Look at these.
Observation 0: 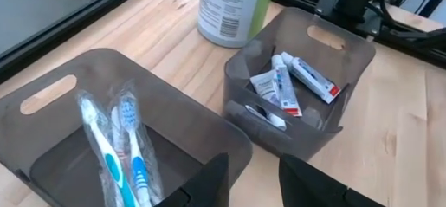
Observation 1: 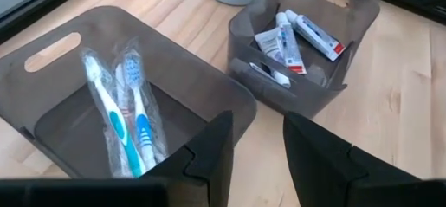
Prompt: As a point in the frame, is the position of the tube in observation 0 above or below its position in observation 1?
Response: below

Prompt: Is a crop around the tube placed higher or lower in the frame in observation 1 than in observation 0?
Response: higher

